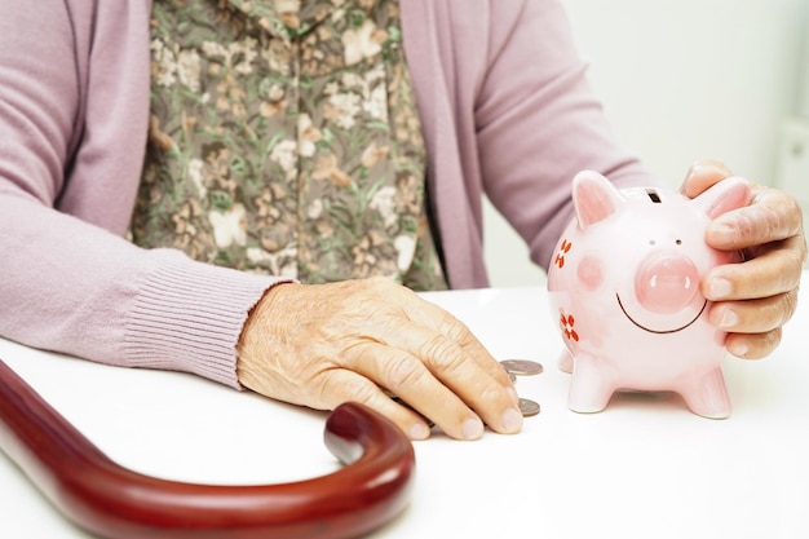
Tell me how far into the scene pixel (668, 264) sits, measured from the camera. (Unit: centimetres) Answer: 67
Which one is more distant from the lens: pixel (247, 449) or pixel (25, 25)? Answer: pixel (25, 25)
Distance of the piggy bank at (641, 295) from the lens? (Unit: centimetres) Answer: 67
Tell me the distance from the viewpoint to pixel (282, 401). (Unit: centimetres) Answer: 72
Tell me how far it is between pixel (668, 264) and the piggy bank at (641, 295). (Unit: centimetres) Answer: 2
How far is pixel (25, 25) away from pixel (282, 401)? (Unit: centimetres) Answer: 37
